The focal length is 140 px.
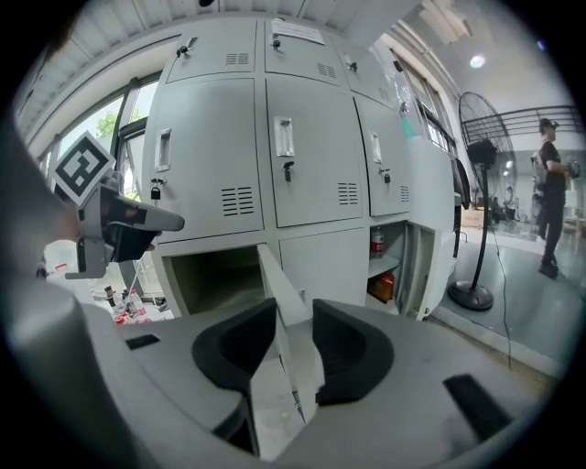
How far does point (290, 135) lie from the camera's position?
300 mm

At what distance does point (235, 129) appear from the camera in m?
0.266

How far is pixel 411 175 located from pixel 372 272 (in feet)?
1.483

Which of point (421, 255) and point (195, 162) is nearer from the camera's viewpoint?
point (195, 162)

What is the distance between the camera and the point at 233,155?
0.274 meters

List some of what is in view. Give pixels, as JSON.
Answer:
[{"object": "open bottom-row locker door", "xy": [277, 280]}]

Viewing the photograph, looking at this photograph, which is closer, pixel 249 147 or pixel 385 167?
pixel 249 147

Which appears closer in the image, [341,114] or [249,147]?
[249,147]

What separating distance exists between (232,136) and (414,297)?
0.761m

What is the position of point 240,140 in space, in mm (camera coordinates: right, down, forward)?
(-124, -208, 273)

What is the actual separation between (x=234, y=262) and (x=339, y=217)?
0.565 meters

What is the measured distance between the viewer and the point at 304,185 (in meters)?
0.328

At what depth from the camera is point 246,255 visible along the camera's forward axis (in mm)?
687

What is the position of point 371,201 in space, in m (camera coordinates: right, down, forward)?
(0.241, -0.089, 0.392)

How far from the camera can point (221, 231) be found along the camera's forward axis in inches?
11.38

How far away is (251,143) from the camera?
0.923 ft

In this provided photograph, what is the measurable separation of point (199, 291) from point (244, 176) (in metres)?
0.459

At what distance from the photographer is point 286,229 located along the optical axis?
331 millimetres
